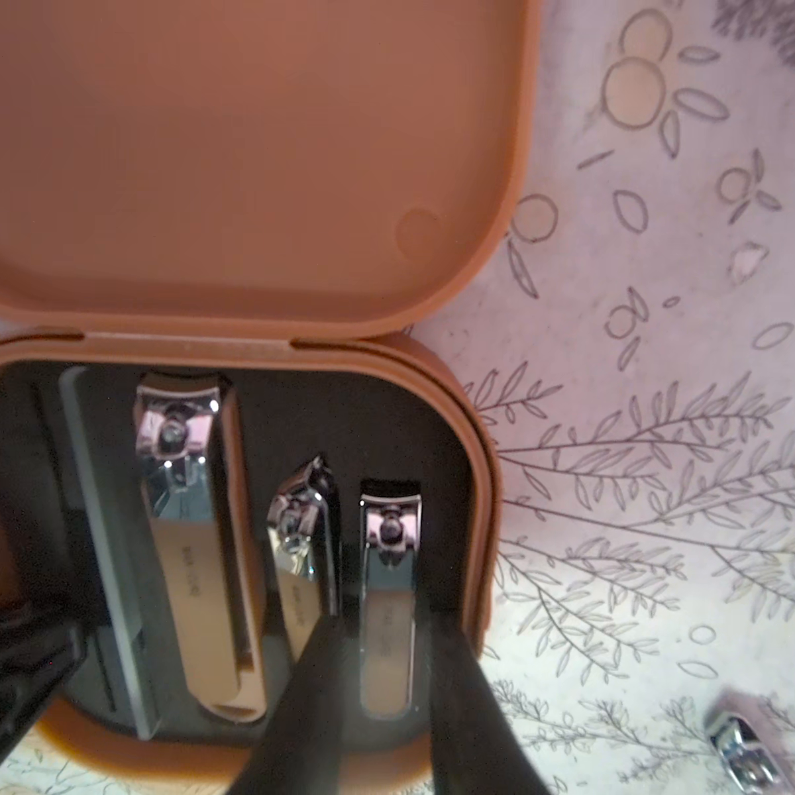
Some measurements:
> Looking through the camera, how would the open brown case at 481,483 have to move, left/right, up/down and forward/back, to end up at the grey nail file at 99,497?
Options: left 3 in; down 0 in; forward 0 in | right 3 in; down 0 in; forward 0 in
left 3 in; down 0 in; forward 0 in
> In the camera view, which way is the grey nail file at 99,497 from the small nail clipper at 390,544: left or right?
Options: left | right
left
